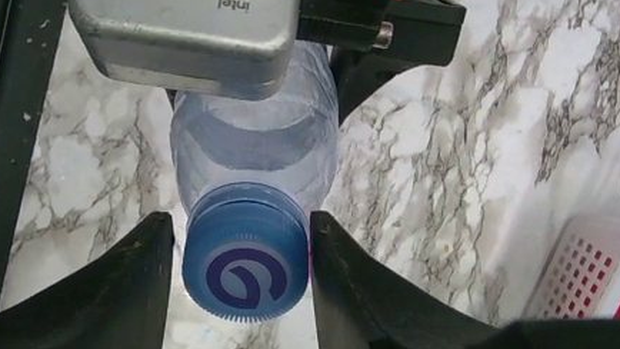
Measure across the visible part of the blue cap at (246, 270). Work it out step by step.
True size ≈ 3.4 cm
Endpoints: (246, 183), (246, 321)
Size in pixels = 321 - 183 = 138 px
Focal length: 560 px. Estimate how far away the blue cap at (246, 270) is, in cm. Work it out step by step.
Depth = focal length × true size / size in pixels = 560 × 3.4 / 138 = 13.8 cm
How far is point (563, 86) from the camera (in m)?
0.430
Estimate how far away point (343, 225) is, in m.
0.433
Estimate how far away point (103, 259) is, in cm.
11.0
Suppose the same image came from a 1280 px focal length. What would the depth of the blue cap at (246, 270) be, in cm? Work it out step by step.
Depth = focal length × true size / size in pixels = 1280 × 3.4 / 138 = 31.5 cm
